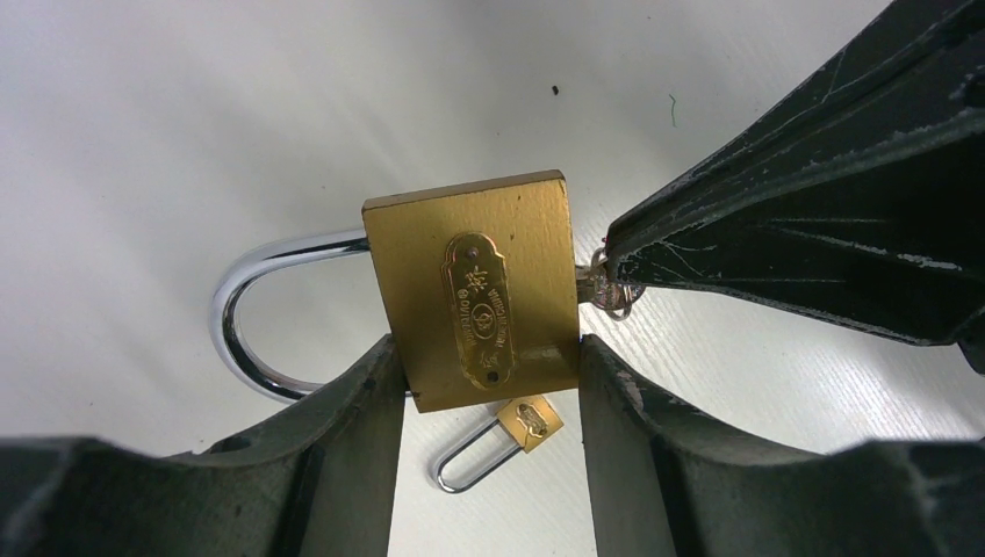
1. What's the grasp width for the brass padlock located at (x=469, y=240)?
0.049 m
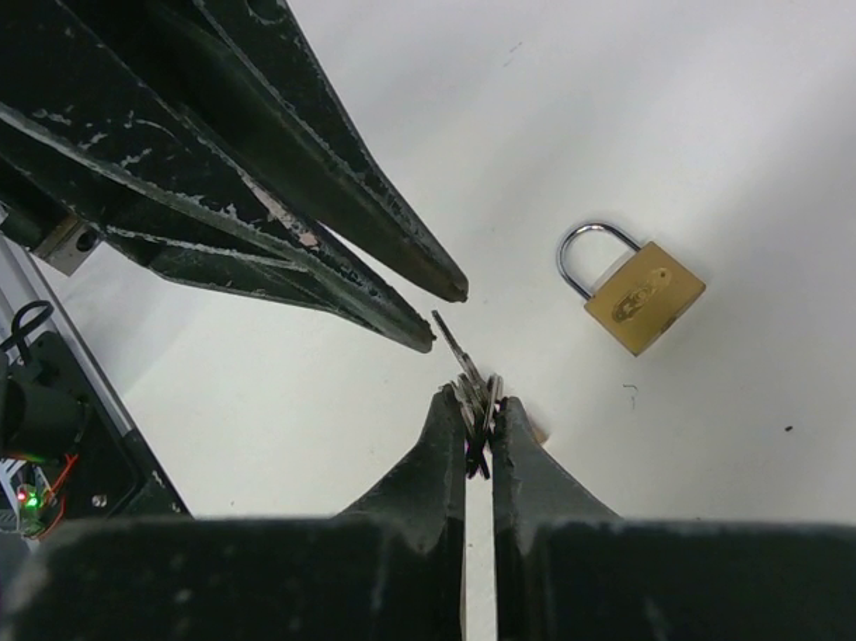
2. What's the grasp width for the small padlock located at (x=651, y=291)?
0.066 m
